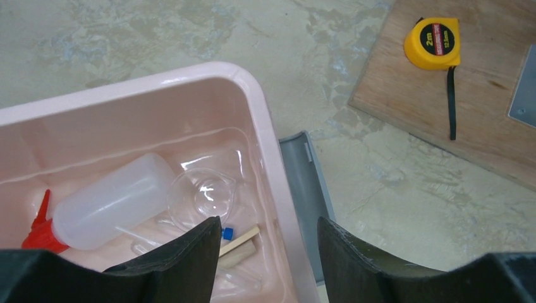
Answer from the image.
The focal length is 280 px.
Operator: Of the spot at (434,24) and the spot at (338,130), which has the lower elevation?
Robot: the spot at (338,130)
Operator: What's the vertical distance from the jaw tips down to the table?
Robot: 6.3 inches
